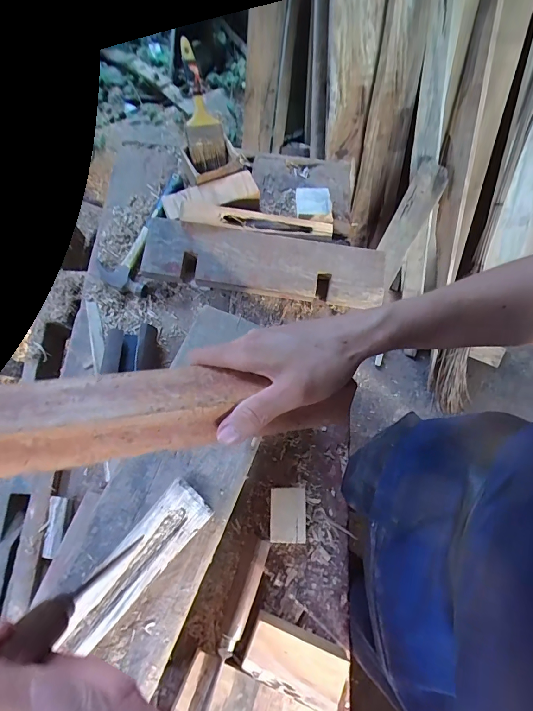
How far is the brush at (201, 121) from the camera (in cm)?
69.7
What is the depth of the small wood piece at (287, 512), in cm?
55.9
